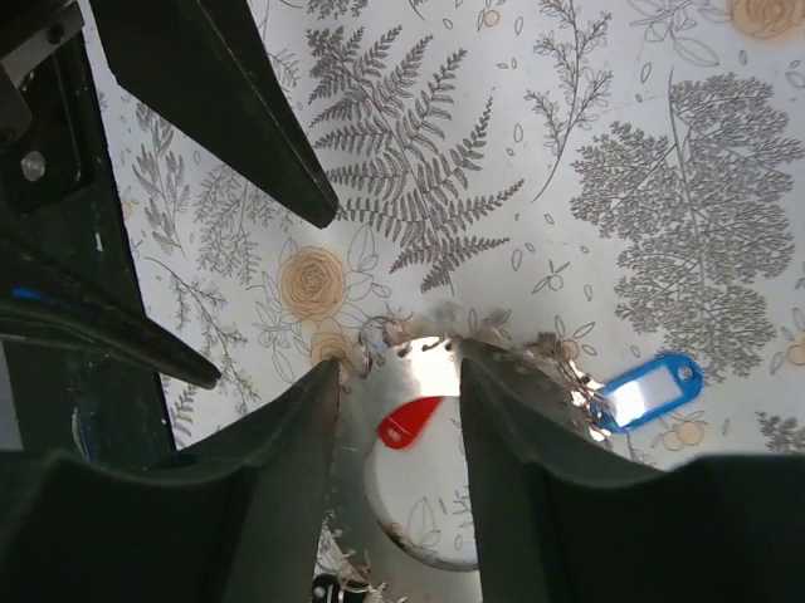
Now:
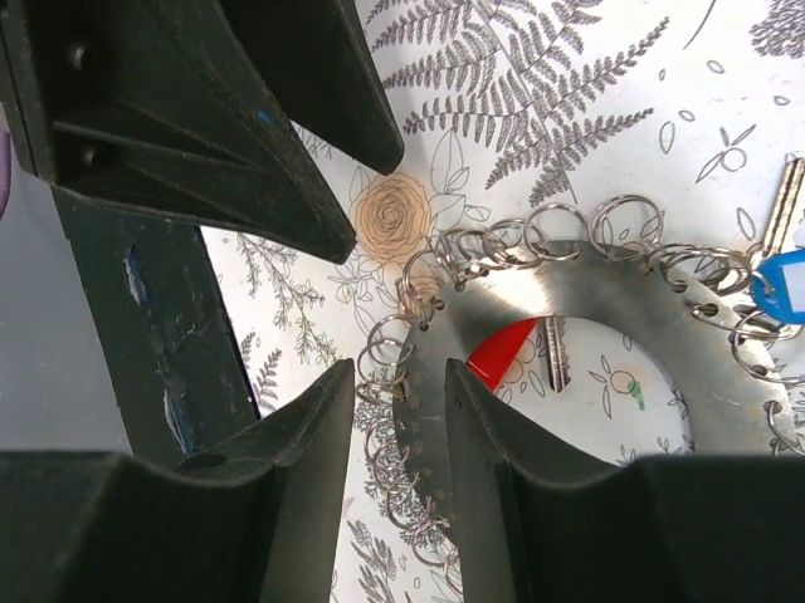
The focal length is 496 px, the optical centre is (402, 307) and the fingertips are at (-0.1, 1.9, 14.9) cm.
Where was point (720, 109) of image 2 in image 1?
[549, 247]
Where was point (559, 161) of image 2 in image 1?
[444, 262]
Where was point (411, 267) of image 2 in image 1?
[325, 324]
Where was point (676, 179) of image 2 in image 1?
[519, 289]
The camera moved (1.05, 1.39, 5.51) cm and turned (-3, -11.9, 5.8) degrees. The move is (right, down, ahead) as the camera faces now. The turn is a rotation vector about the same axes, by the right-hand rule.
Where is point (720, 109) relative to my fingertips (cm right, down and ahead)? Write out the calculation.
In image 1: (549, 247)
Lens distortion: small
With the camera's turn undone = (549, 247) rotated by (3, 11.9, -5.8) degrees = (663, 192)
Parallax in y = 192 - 109 = 83 px
Pixels from centre = 192 - 307 = -115 px
Depth = (focal length × move down - pixels from centre × move ahead) / parallax = (496 × 1.39 - (-115) × 5.51) / 83 = (689.44 - (-633.65)) / 83 = 1323.09 / 83 = 15.9 cm
Right of the camera = (x - centre x) × depth / focal length = (720 - 402) × 15.9 / 496 = 10.2 cm
Down from the camera = (y - centre y) × depth / focal length = (109 - 307) × 15.9 / 496 = -6.3 cm
Offset = (right, down, depth) - fingertips = (10.2, -6.3, 15.9) - (-0.1, 1.9, 14.9) = (10.3, -8.2, 1.0) cm
Would closing now pinch that exact spot? no
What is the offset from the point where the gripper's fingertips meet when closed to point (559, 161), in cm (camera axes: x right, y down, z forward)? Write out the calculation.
In image 1: (444, 262)
Lens distortion: small
With the camera's turn undone = (444, 262) rotated by (3, 11.9, -5.8) degrees = (545, 224)
Parallax in y = 224 - 161 = 63 px
Pixels from centre = 224 - 307 = -83 px
Depth = (focal length × move down - pixels from centre × move ahead) / parallax = (496 × 1.39 - (-83) × 5.51) / 63 = (689.44 - (-457.33)) / 63 = 1146.77 / 63 = 18.2 cm
Right of the camera = (x - centre x) × depth / focal length = (559 - 402) × 18.2 / 496 = 5.8 cm
Down from the camera = (y - centre y) × depth / focal length = (161 - 307) × 18.2 / 496 = -5.4 cm
Offset = (right, down, depth) - fingertips = (5.8, -5.4, 18.2) - (-0.1, 1.9, 14.9) = (5.9, -7.3, 3.3) cm
Would closing now pinch that exact spot? no
